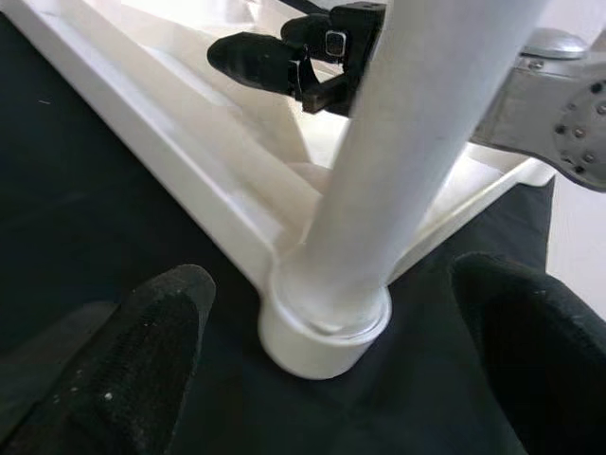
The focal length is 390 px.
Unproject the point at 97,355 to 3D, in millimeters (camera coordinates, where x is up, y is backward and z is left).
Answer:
(-20, -59, 33)

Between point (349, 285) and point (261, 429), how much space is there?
7.3 centimetres

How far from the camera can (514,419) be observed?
76 millimetres

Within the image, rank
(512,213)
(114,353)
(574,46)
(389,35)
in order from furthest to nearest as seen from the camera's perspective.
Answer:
(512,213) > (574,46) > (389,35) > (114,353)

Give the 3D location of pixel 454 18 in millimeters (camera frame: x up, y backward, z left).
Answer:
(54, -102, -37)

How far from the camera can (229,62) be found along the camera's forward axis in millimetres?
238

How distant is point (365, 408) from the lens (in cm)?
18.6

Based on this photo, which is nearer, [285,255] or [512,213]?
[285,255]

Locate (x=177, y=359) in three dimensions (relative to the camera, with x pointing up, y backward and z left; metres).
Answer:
(-0.026, -0.077, 0.027)

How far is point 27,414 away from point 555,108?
0.661ft

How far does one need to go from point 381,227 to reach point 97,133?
226mm

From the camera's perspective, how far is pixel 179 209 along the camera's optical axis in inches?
9.37

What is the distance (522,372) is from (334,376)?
0.13 metres

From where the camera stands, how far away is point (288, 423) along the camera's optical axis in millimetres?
173

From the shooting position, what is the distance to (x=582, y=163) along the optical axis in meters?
0.17

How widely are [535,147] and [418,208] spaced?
8.3 cm

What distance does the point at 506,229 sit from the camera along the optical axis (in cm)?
33.6

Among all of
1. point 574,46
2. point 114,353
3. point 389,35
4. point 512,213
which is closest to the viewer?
point 114,353

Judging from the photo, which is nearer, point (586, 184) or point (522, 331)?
point (522, 331)

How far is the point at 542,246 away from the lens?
1.089ft

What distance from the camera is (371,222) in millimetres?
139

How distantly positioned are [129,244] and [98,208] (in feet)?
0.11

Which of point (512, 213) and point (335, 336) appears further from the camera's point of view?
point (512, 213)
